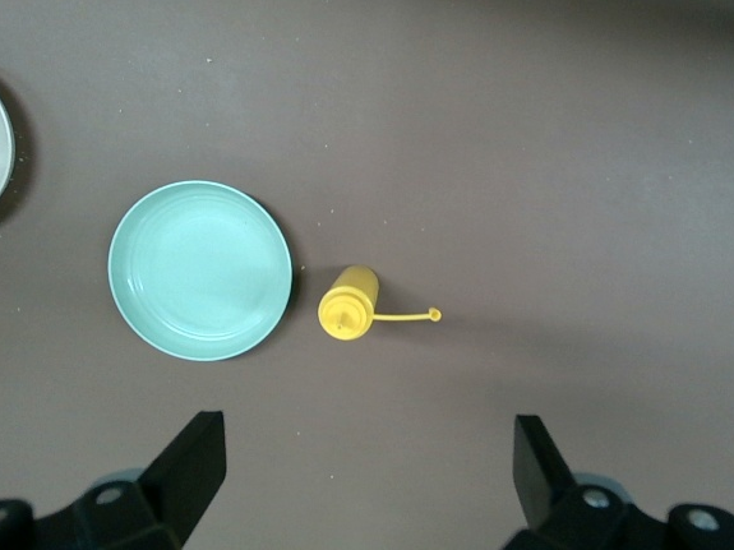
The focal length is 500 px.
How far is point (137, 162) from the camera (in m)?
0.542
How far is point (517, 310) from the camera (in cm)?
56.9
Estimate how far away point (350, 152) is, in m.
0.546
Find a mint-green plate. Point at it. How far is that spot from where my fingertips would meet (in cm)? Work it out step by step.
Where the fingertips would meet: at (373, 425), depth ≈ 16.4 cm
Mint-green plate: at (201, 269), depth ≈ 55.2 cm
Forward = object depth - fingertip depth = 55.2 - 16.4 = 38.8 cm
Right of the fingertips ≈ -21.9 cm
Down from the fingertips ≈ -3.3 cm
Straight-line distance = √(forward² + right² + down²) = √(38.8² + (-21.9)² + (-3.3)²) = 44.7 cm
